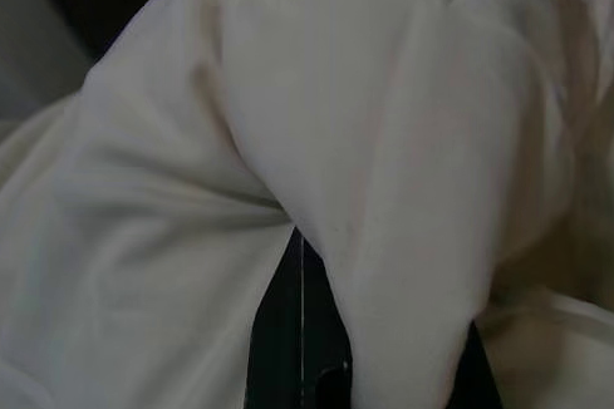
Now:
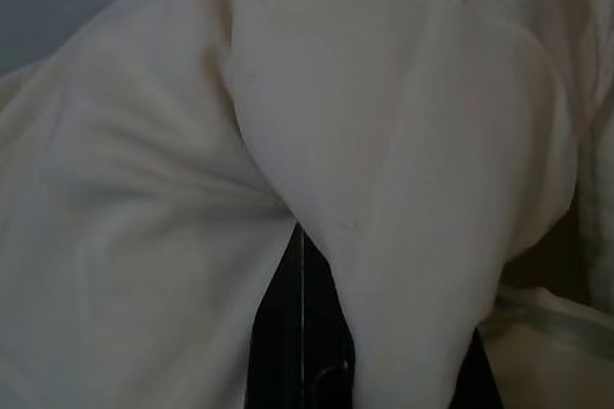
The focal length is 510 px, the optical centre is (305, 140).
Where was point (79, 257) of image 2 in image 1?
[85, 274]
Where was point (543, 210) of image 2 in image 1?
[527, 202]
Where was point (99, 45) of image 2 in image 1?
[106, 72]
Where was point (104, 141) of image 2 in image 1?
[108, 160]
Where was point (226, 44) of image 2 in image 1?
[217, 61]
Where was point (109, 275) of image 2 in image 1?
[111, 290]
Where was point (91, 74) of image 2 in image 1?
[97, 99]
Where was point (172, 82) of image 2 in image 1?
[167, 99]
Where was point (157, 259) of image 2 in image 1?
[155, 272]
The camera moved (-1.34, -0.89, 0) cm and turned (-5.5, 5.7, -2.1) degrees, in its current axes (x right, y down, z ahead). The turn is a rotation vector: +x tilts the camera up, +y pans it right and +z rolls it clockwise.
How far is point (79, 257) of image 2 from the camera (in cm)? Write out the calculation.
In image 1: (85, 274)
Lens distortion: small
Corrected for the turn = (85, 274) rotated by (5.5, -5.7, 2.1) degrees = (23, 219)
Shift in x = 23 − 79 = -56 px
Pixels from centre = 23 − 305 = -282 px
Depth = (focal length × move right − pixels from centre × move ahead) / shift = (510 × (-1.34) − (-282) × 0) / (-56) = (-683.4 − 0) / (-56) = -683.4 / (-56) = 12.2 cm
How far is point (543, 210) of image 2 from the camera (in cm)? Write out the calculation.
In image 1: (527, 202)
Lens distortion: small
Corrected for the turn = (527, 202) rotated by (5.5, -5.7, 2.1) degrees = (466, 158)
Shift in x = 466 − 543 = -77 px
Pixels from centre = 466 − 305 = 161 px
Depth = (focal length × move right − pixels from centre × move ahead) / shift = (510 × (-1.34) − 161 × 0) / (-77) = (-683.4 − 0) / (-77) = -683.4 / (-77) = 8.9 cm
